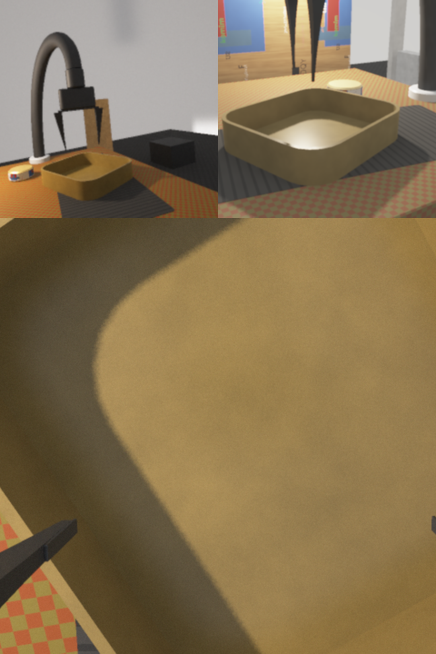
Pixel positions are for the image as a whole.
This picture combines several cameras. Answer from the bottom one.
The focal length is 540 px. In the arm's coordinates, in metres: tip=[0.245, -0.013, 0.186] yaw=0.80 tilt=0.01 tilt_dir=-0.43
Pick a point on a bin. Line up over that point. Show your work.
Bin: at (256, 424)
Going straight down, the gripper lands at: (251, 454)
Error right in the picture ≈ 0.002 m
Error up in the picture ≈ 0.013 m
Picture right, in the arm's axes = (cos(yaw), sin(yaw)) = (cos(0.80), sin(0.80)) = (0.697, 0.717)
Picture up, in the arm's axes = (-sin(yaw), cos(yaw)) = (-0.717, 0.697)
Move = error right * picture right + error up * picture up = 0.002 * (0.697, 0.717) + 0.013 * (-0.717, 0.697) = (-0.008, 0.010) m
Goal = tip + move = (0.245, -0.013) + (-0.008, 0.010) = (0.237, -0.003) m
Distance to move = sqrt((-0.008)^2 + 0.010^2) = 0.013 m
Lined up already (within 0.02 m)? 0.013 < 0.02, so yes
